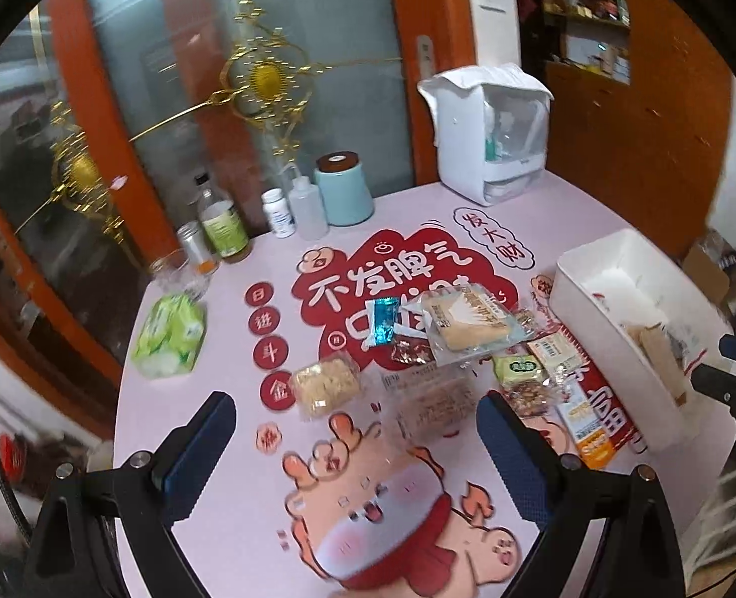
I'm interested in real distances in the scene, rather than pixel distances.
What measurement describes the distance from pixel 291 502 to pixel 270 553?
2.64 inches

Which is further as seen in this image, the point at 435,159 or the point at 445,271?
the point at 435,159

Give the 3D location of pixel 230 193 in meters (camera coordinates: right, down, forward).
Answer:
(-0.297, -0.233, 0.601)

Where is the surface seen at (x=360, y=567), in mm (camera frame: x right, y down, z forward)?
(-3, 266, 221)

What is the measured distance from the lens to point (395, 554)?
9.02 inches

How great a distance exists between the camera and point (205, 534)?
0.801 feet

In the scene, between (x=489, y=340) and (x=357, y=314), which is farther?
(x=357, y=314)

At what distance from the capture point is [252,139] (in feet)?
1.783

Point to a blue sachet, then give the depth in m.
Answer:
(384, 320), 0.418 m

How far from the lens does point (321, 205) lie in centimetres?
58.9

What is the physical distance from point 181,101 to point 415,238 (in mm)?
541

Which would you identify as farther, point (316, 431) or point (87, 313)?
point (87, 313)

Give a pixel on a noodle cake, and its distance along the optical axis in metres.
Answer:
(326,385), 0.351 metres

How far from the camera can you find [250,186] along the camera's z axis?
611mm

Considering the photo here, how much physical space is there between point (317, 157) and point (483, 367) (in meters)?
0.545

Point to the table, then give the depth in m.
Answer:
[235, 511], 0.268 m

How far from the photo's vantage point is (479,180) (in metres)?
0.571

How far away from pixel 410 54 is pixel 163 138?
0.546m

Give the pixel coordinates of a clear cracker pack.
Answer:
(430, 404)

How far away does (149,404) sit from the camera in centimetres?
37.8

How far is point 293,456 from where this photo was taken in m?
0.317

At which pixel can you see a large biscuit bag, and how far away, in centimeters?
(470, 324), 36.4 centimeters
